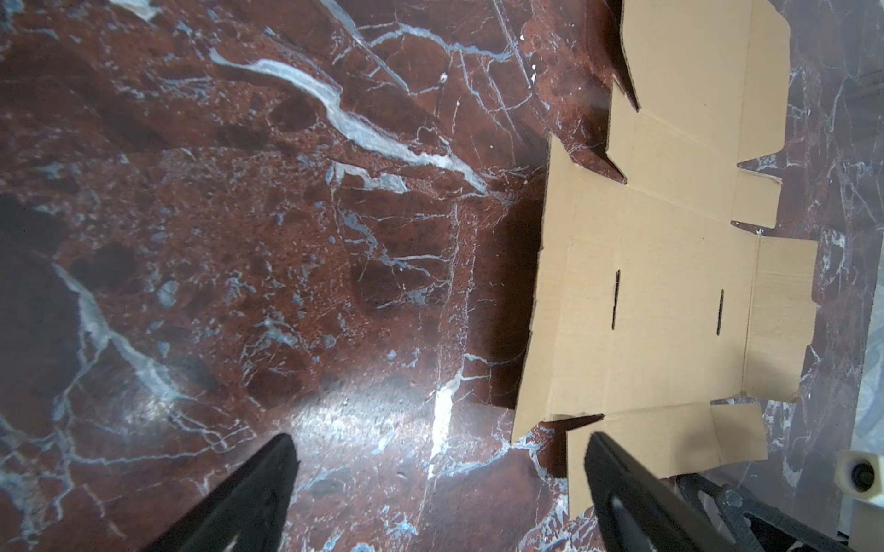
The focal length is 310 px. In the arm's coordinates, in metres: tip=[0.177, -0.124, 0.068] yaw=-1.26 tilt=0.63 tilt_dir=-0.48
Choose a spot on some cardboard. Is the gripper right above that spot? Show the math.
Cardboard: pixel (670, 295)
Where the gripper would land: (383, 381)
Error right in the picture ≈ 0.227 m
Error up in the picture ≈ 0.027 m
Picture right, in the arm's axes = (cos(yaw), sin(yaw)) = (cos(-1.26), sin(-1.26)) = (0.306, -0.952)
Picture up, in the arm's axes = (-sin(yaw), cos(yaw)) = (0.952, 0.306)
Move = error right × picture right + error up × picture up = 0.227 × (0.306, -0.952) + 0.027 × (0.952, 0.306) = (0.095, -0.208) m
Target = tip + move = (0.177, -0.124) + (0.095, -0.208) = (0.272, -0.332) m
Distance to move = √(0.095² + (-0.208)²) = 0.229 m
Lined up (within 0.02 m)? 0.229 ≥ 0.02, so no
